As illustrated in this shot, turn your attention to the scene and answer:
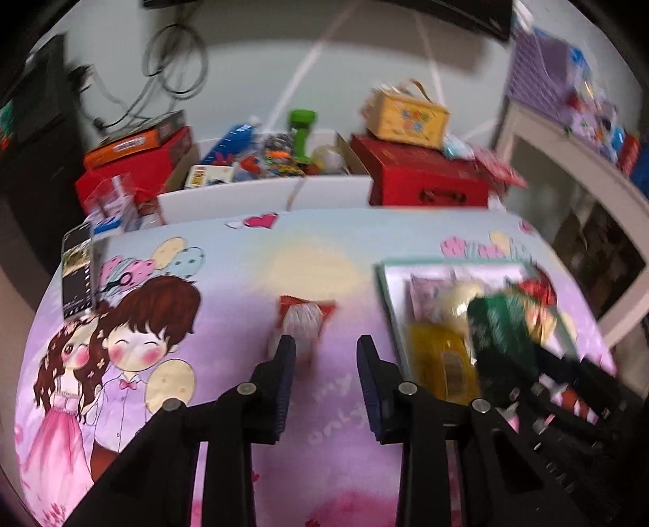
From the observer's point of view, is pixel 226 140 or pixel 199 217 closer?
pixel 199 217

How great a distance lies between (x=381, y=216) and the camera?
1.392 ft

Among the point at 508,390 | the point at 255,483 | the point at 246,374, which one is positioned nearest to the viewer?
the point at 508,390

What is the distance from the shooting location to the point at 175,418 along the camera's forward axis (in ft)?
0.192

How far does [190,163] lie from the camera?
526 millimetres

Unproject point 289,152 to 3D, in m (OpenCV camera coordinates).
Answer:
(-0.086, -0.320, 0.571)

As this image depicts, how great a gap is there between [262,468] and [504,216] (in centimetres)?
65.1

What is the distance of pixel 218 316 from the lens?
0.268 meters

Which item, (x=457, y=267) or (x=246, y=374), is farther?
(x=457, y=267)

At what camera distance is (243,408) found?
0.068 meters

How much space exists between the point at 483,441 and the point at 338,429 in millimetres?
180

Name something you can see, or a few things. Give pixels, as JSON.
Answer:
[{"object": "phone", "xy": [77, 280]}, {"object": "brown biscuit packet", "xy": [304, 318]}]

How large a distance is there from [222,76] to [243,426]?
2.390ft

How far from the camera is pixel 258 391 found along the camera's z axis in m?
0.075

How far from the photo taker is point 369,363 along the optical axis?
95 mm

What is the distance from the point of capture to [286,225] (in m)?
0.381

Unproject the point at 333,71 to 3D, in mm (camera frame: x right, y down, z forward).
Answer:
(28, -548, 489)

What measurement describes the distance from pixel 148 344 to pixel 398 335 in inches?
11.10
